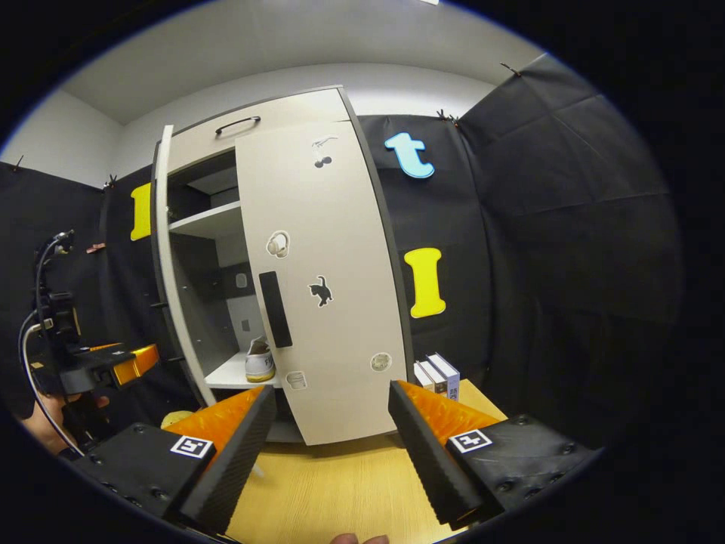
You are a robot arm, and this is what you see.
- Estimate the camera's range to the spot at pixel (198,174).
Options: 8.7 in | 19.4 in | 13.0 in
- 19.4 in
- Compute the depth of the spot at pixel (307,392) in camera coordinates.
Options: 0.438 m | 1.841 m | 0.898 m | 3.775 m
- 0.438 m
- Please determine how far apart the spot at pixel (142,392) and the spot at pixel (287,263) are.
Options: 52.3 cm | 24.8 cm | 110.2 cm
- 110.2 cm
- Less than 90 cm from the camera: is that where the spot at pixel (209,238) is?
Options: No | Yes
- Yes
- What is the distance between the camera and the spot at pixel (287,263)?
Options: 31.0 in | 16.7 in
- 16.7 in
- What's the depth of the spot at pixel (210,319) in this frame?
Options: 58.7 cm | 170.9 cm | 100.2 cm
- 58.7 cm
